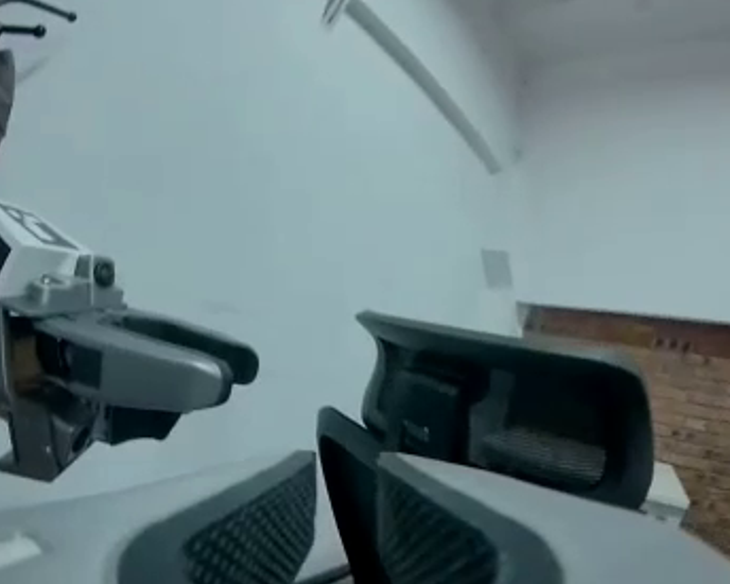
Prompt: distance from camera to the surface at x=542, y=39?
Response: 175.2 centimetres, roughly.

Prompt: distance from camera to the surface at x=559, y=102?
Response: 181.4 centimetres, roughly.

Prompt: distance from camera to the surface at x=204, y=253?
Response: 77.8 centimetres, roughly.

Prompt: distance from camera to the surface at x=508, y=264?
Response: 171.0 centimetres, roughly.

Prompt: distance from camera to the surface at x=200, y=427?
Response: 78.9 centimetres, roughly.

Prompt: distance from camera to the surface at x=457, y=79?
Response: 138.9 centimetres, roughly.

